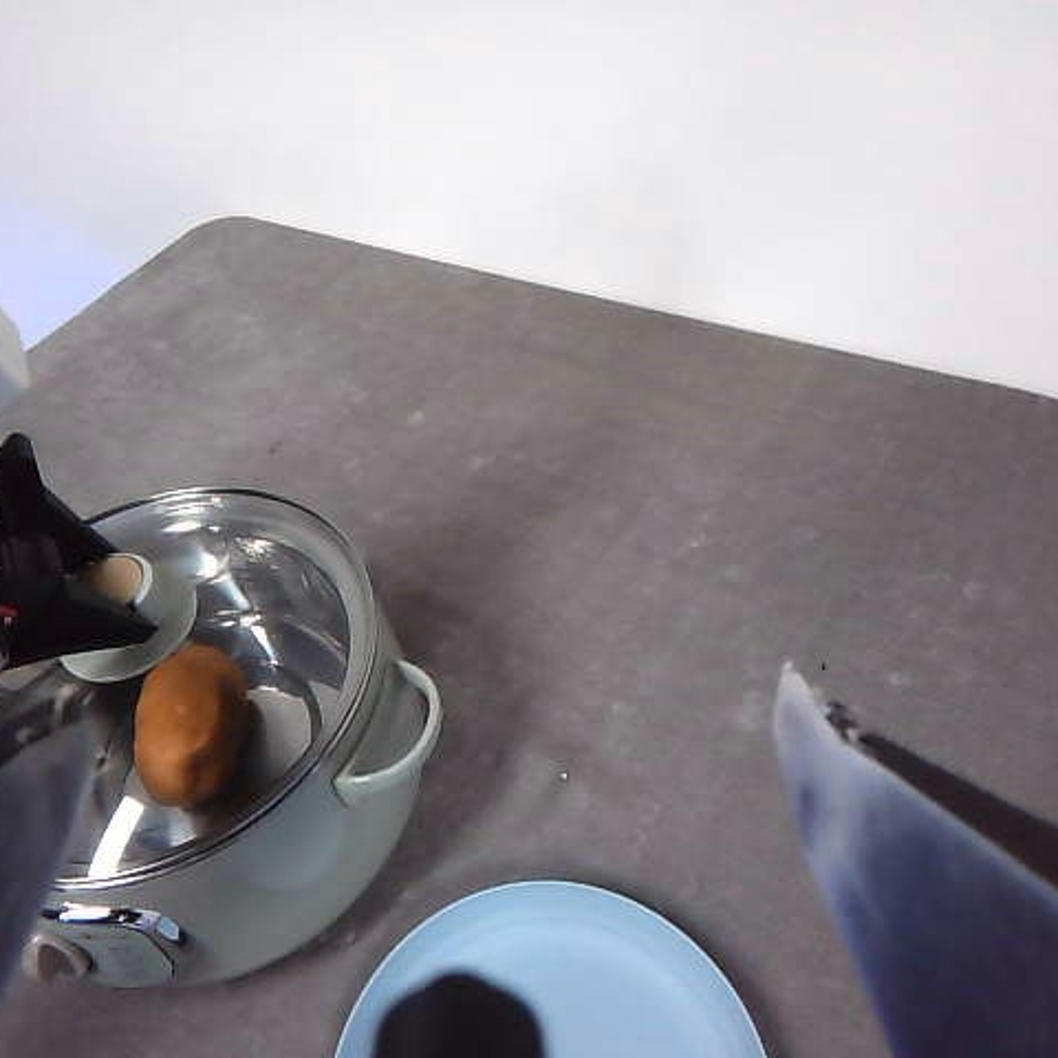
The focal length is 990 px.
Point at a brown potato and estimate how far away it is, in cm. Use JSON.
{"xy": [188, 724], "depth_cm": 50.7}
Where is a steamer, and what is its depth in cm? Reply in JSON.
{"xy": [274, 871], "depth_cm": 46.0}
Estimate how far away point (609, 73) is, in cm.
73.8
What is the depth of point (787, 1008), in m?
0.472
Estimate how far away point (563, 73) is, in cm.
76.0
